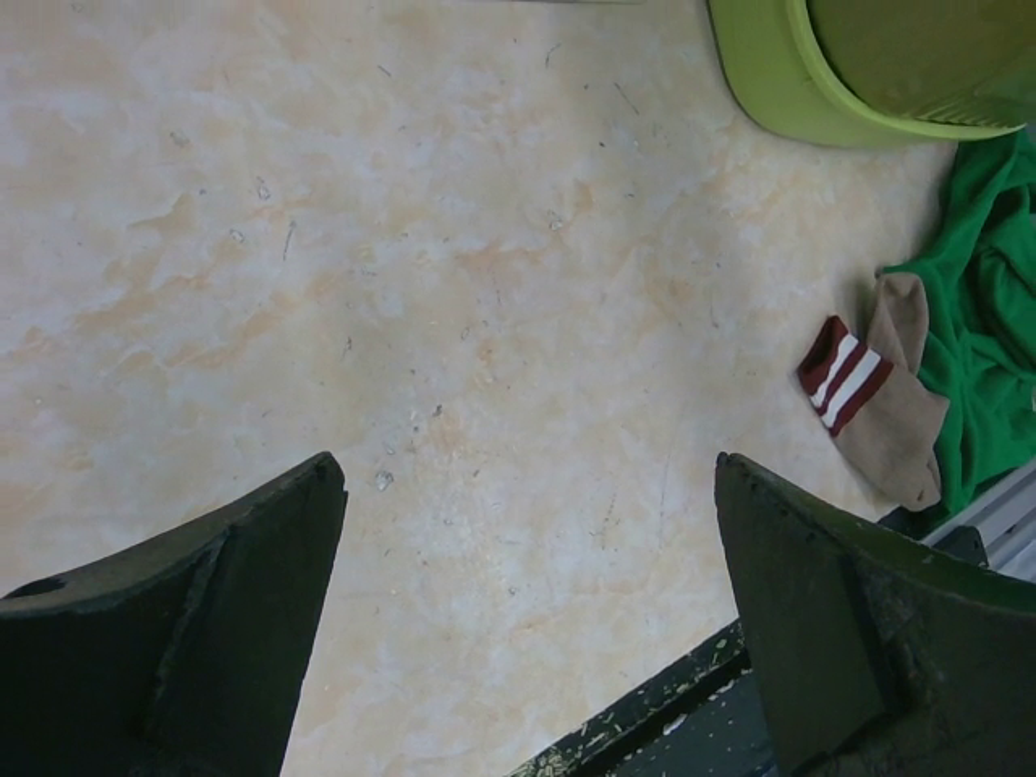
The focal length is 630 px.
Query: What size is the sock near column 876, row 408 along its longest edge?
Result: 11.1cm or so.
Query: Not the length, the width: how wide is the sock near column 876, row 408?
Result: It measures about 7.3cm.
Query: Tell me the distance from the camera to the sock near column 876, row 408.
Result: 44.8cm.
